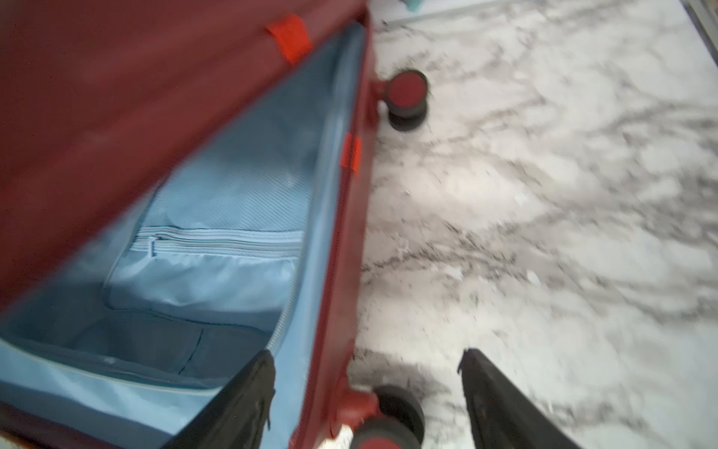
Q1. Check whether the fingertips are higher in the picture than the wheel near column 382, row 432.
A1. yes

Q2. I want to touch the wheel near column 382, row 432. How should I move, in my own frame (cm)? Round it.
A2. 2 centimetres to the right / 12 centimetres down / 4 centimetres forward

